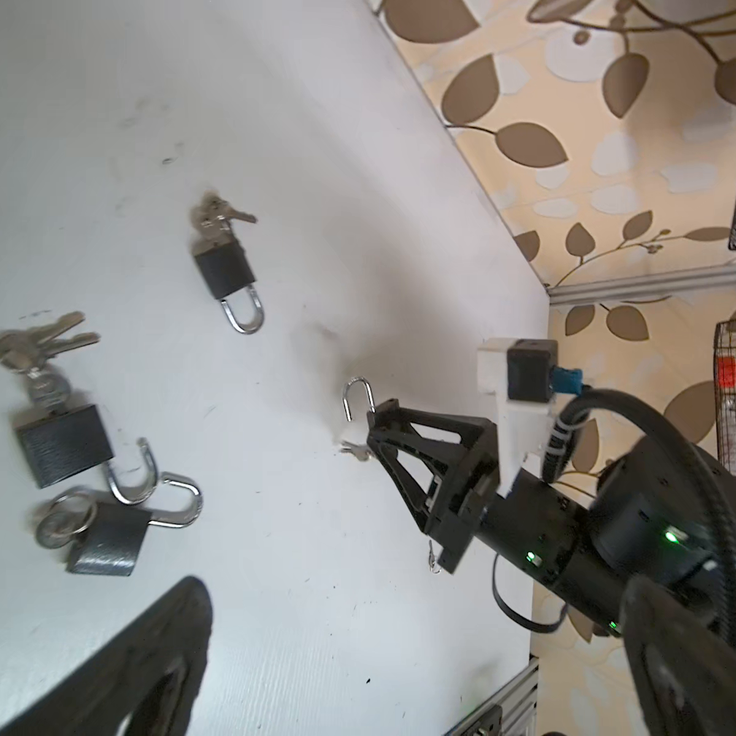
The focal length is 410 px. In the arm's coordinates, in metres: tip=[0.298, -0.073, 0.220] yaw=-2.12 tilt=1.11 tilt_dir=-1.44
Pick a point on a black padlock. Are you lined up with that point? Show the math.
Black padlock: pixel (65, 440)
Where the gripper would land if lowered vertically: (64, 510)
Gap right in the picture ≈ -0.005 m
Gap up in the picture ≈ 0.032 m
Picture right, in the arm's axes = (cos(yaw), sin(yaw)) = (cos(-2.12), sin(-2.12)) = (-0.522, -0.853)
Picture up, in the arm's axes = (-sin(yaw), cos(yaw)) = (0.853, -0.522)
Move = gap right · picture right + gap up · picture up = -0.005 · (-0.522, -0.853) + 0.032 · (0.853, -0.522) = (0.030, -0.012) m
Target = tip + move = (0.298, -0.073) + (0.030, -0.012) = (0.328, -0.085) m
Distance to move = √(0.030² + (-0.012)²) = 0.032 m
Lined up (within 0.02 m)? 0.032 ≥ 0.02, so no
